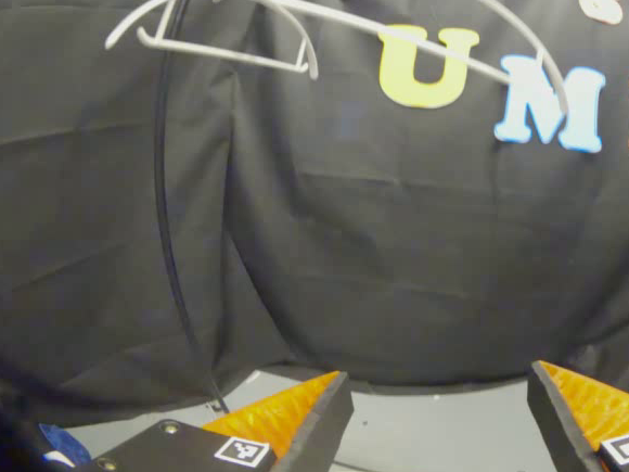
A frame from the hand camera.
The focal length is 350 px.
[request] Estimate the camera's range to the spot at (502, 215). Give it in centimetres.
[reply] 90.6
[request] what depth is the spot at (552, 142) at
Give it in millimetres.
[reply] 787
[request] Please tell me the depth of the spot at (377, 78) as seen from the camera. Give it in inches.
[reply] 38.2
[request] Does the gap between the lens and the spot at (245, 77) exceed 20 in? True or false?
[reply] true
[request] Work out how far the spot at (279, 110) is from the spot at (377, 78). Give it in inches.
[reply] 13.6
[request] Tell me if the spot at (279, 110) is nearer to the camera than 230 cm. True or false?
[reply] true
